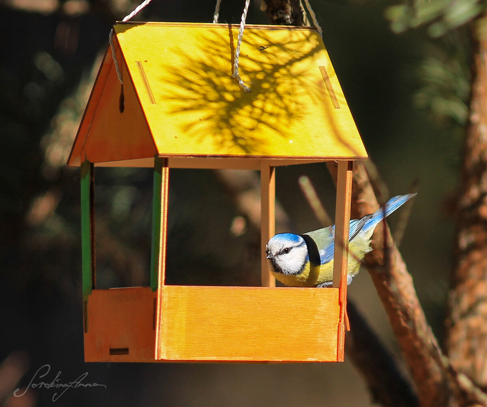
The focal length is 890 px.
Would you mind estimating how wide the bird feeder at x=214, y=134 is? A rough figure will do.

198 millimeters

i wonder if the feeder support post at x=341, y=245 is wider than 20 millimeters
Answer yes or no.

no

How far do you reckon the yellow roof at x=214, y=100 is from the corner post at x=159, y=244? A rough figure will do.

114 millimeters

